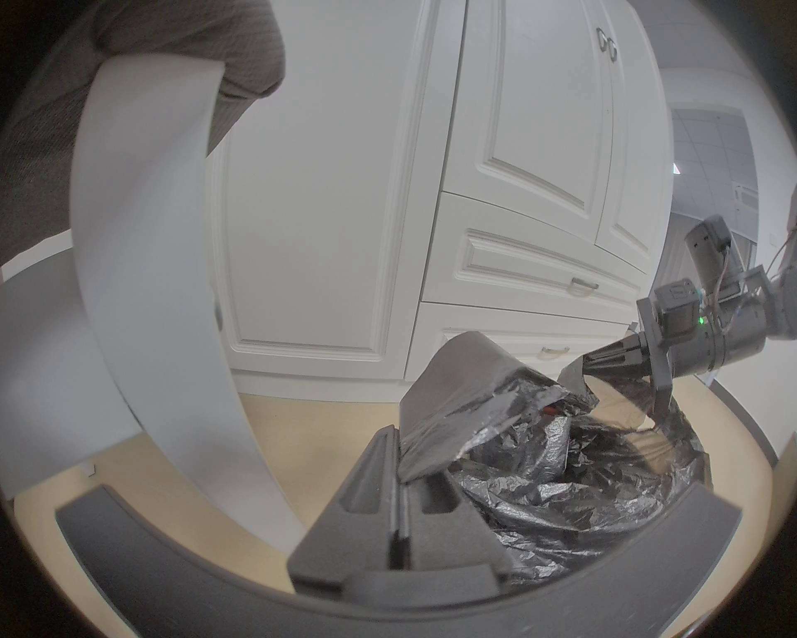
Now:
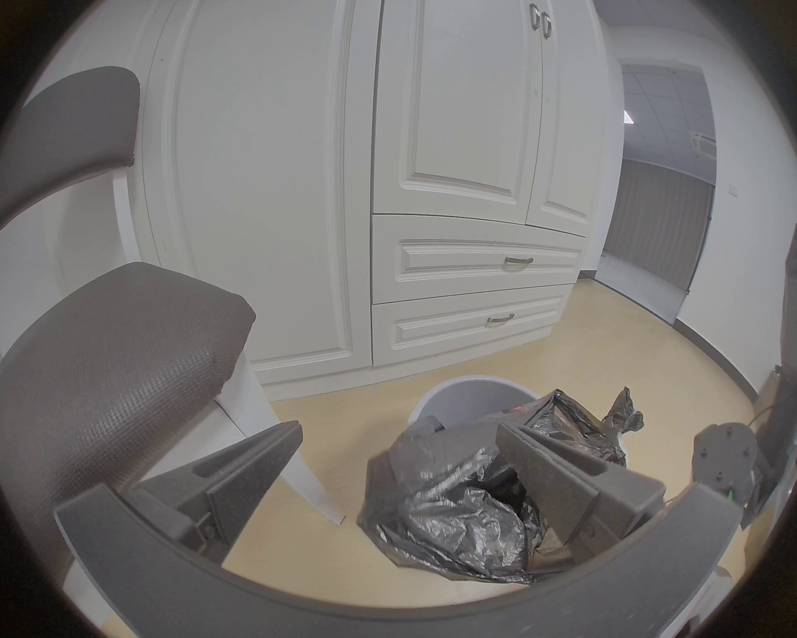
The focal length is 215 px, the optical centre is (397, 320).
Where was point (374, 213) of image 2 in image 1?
[443, 191]
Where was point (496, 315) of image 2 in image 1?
[551, 346]
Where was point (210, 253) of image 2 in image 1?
[247, 200]
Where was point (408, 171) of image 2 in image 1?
[486, 155]
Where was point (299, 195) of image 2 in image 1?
[363, 153]
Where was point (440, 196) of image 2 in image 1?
[515, 190]
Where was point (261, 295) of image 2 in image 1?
[292, 261]
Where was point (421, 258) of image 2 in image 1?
[487, 256]
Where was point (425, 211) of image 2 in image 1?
[498, 202]
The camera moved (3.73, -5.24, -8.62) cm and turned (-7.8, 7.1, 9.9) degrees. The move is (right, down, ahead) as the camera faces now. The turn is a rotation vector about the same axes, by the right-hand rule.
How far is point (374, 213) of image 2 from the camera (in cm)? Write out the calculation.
Same point in image 1: (443, 191)
Lens distortion: too large to triangulate
Estimated depth ≈ 35.8 cm
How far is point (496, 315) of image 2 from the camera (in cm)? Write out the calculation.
Same point in image 1: (551, 346)
Lens distortion: too large to triangulate
Estimated depth ≈ 61.5 cm
